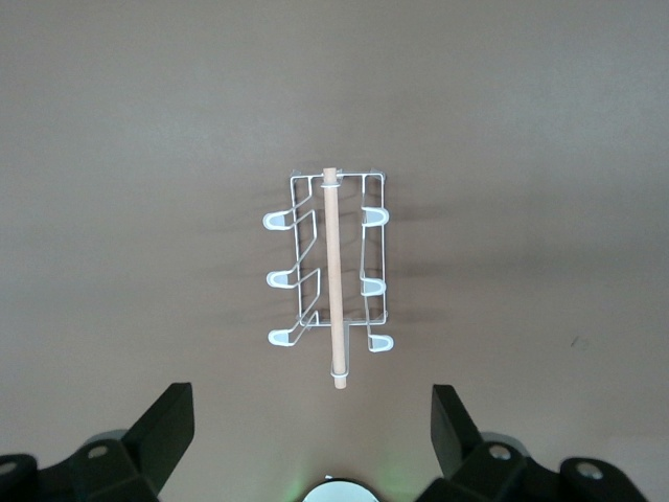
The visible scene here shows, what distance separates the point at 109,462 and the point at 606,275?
0.682 meters

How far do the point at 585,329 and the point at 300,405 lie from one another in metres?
0.470

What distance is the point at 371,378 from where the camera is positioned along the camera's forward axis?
658 millimetres

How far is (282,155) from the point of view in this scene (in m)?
0.583

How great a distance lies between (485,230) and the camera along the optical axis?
595mm

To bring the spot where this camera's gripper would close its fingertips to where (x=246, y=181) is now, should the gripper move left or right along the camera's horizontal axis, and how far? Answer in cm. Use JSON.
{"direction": "left", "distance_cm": 12.4}

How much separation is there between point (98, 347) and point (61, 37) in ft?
1.537

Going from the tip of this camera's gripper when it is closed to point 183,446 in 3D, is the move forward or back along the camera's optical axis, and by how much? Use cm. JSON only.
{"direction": "back", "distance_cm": 2.2}

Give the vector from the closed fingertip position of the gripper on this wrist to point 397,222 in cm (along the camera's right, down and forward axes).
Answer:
(9.9, -11.1, 43.3)

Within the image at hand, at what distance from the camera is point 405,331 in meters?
0.637

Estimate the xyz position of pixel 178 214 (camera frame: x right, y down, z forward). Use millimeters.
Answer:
(-241, -61, 609)

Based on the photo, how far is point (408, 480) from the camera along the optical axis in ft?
2.300

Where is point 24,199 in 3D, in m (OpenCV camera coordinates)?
(-0.478, -0.086, 0.613)

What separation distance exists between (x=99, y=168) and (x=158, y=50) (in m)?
0.192

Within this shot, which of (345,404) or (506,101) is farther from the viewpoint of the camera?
(345,404)

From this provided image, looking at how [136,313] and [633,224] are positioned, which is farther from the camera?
[136,313]

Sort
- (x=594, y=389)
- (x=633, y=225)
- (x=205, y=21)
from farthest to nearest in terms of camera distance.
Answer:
(x=594, y=389)
(x=633, y=225)
(x=205, y=21)

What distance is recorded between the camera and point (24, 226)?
62.3 centimetres

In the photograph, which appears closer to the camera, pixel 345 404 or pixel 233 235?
pixel 233 235

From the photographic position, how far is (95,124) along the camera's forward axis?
1.913 ft

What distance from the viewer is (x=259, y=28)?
545 mm

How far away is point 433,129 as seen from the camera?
56.5 centimetres

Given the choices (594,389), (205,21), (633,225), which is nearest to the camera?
(205,21)

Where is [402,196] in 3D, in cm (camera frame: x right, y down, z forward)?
(9.5, -8.6, 58.8)

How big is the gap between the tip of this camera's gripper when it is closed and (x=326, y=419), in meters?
0.559

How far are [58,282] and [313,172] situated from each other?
0.447m

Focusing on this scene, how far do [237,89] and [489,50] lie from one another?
0.347 m
